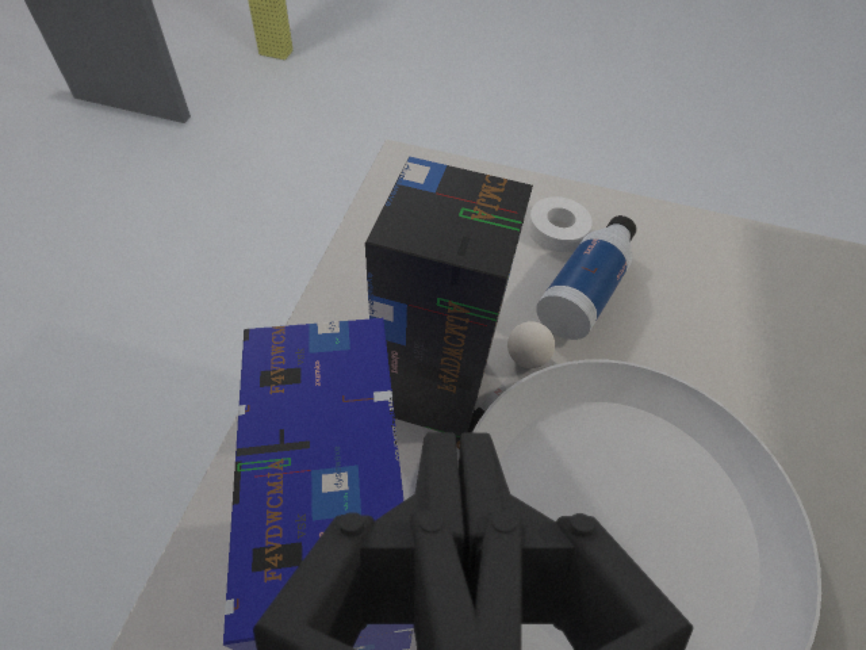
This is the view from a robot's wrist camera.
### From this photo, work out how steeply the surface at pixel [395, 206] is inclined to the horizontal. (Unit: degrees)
0

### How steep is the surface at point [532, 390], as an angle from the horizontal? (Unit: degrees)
46

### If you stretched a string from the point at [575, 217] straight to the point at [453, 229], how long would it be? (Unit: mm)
334

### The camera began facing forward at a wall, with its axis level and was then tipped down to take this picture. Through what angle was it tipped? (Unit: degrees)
54

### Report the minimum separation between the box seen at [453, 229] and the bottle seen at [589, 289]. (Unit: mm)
68

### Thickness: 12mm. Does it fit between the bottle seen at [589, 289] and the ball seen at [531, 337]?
Yes

